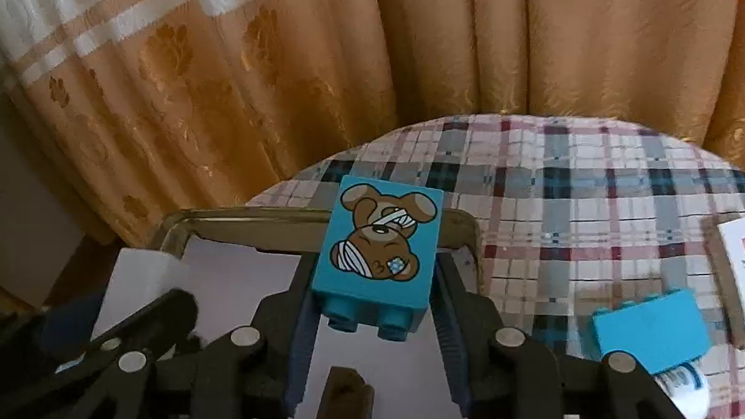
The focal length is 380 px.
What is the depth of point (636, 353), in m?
0.131
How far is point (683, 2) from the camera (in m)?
0.200
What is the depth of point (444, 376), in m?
0.169
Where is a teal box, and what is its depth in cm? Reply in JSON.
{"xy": [374, 270], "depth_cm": 9.9}
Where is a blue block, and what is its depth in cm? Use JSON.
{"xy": [661, 330], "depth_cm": 13.3}
